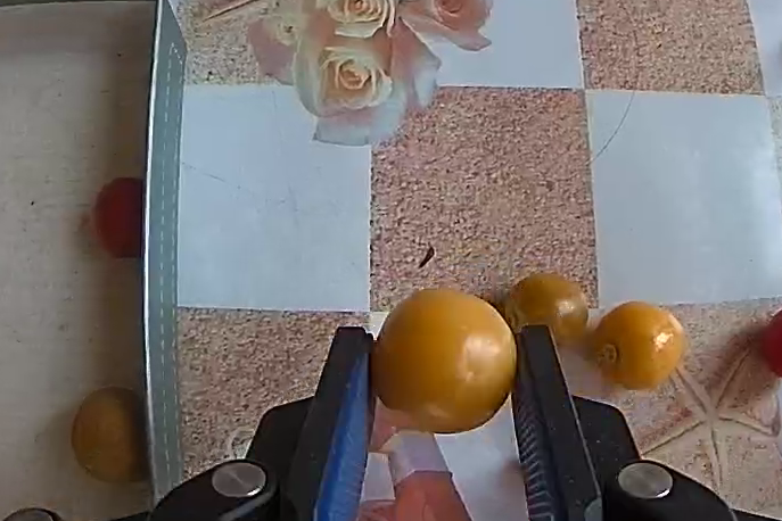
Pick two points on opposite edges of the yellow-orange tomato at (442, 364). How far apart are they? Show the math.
Physical size ≈ 2.4 cm
Edges: (419, 428), (468, 295)
Apparent size = √((468 − 419)² + (428 − 295)²) = 142 px
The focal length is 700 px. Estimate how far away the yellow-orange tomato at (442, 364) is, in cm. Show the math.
Distance = focal length × physical size ÷ apparent size = 700 × 2.4 ÷ 142 = 11.8 cm
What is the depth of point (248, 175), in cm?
19.7
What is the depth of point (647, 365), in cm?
17.1
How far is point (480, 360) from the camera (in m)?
0.110
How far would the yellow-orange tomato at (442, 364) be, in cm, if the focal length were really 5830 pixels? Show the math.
Distance = focal length × physical size ÷ apparent size = 5830 × 2.4 ÷ 142 = 98.5 cm
